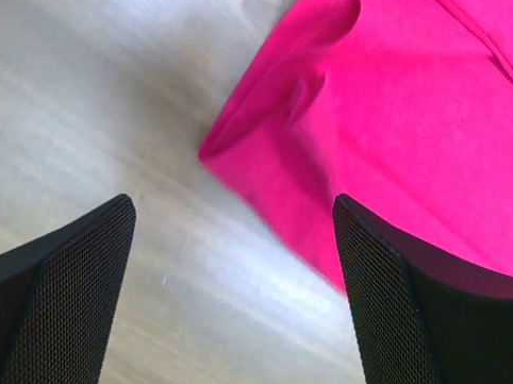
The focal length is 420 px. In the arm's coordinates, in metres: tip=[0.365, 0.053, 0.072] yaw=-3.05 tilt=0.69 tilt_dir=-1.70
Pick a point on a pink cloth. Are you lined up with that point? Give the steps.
Pink cloth: at (417, 88)
Where the gripper would land if lowered straight down: (215, 160)
Error right in the picture: about 0.105 m
Error up in the picture: about 0.032 m
Picture right, in the arm's axes = (cos(yaw), sin(yaw)) = (cos(-3.05), sin(-3.05)) = (-0.996, -0.091)
Picture up, in the arm's axes = (-sin(yaw), cos(yaw)) = (0.091, -0.996)
Move = error right * picture right + error up * picture up = 0.105 * (-0.996, -0.091) + 0.032 * (0.091, -0.996) = (-0.102, -0.041) m
New position = tip + move = (0.365, 0.053) + (-0.102, -0.041) = (0.263, 0.012) m
Length of the move = sqrt((-0.102)^2 + (-0.041)^2) = 0.110 m
Lined up (within 0.02 m)? 0.110 >= 0.02, so no
